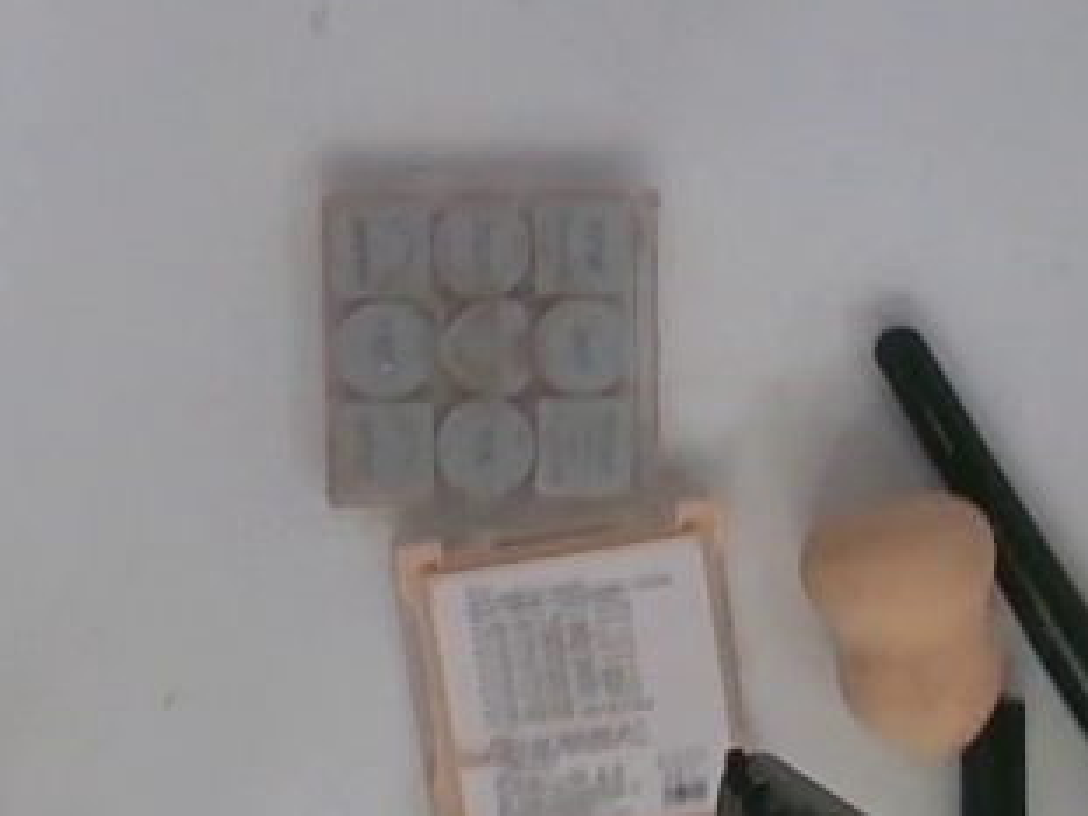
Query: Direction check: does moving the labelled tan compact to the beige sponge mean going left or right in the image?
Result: right
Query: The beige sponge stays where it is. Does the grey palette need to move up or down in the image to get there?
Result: down
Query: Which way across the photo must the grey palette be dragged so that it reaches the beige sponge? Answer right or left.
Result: right
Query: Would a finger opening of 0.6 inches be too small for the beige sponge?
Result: yes
